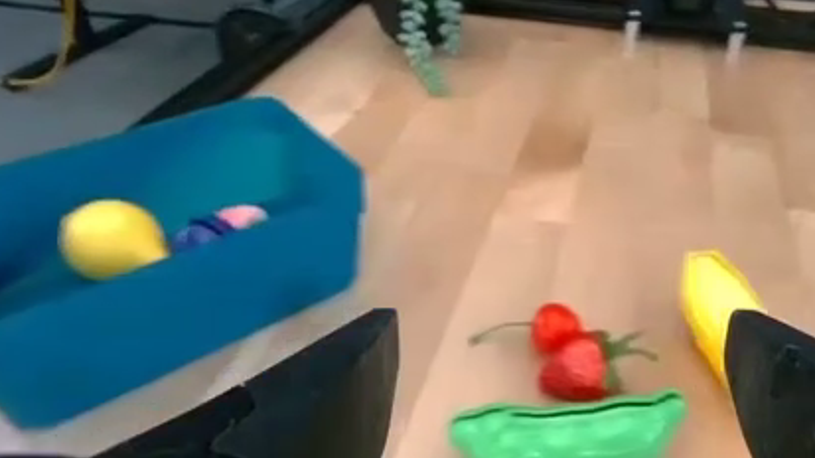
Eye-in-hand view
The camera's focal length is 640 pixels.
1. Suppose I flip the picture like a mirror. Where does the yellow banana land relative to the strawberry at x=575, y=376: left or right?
left
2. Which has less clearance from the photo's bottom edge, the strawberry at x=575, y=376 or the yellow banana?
the strawberry
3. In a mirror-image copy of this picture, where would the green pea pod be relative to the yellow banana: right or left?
right
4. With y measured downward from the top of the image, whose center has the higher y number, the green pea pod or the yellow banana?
the green pea pod
